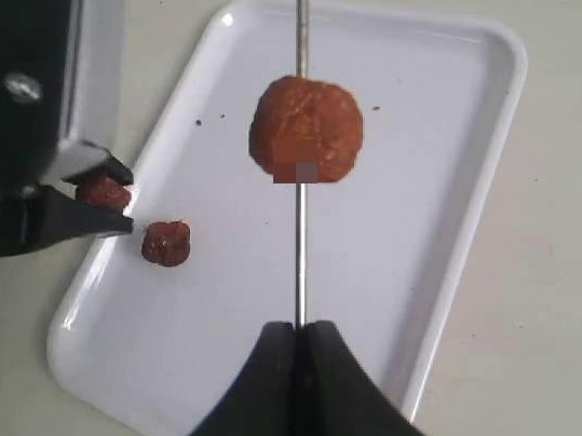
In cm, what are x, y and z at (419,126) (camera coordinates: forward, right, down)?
(28.4, 6.9, -4.9)

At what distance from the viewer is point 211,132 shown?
1.058 ft

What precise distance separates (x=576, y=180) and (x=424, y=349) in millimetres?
107

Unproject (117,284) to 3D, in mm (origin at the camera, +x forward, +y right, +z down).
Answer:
(301, -98, 37)

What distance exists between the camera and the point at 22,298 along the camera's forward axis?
318 mm

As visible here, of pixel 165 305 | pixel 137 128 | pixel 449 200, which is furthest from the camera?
pixel 137 128

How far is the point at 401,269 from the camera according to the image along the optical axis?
0.852 feet

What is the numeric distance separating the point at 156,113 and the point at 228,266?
0.392ft

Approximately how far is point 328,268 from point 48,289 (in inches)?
6.62

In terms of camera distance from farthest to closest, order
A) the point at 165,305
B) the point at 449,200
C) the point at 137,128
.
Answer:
the point at 137,128 → the point at 165,305 → the point at 449,200

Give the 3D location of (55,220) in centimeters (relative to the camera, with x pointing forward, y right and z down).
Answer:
(23.0, -10.1, 0.1)

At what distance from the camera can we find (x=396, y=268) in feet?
0.85

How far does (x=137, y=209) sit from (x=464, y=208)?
7.19 inches

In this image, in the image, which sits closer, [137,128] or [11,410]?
[11,410]

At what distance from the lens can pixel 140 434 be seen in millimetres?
267

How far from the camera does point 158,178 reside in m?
0.32

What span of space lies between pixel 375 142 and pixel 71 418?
0.709 feet

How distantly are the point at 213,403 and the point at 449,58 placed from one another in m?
0.22

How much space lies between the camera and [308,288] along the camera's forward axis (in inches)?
10.62

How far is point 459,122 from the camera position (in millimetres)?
278

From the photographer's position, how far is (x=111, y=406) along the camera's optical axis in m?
0.28

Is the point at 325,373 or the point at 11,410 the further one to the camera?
the point at 11,410

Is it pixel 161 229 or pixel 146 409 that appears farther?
pixel 161 229
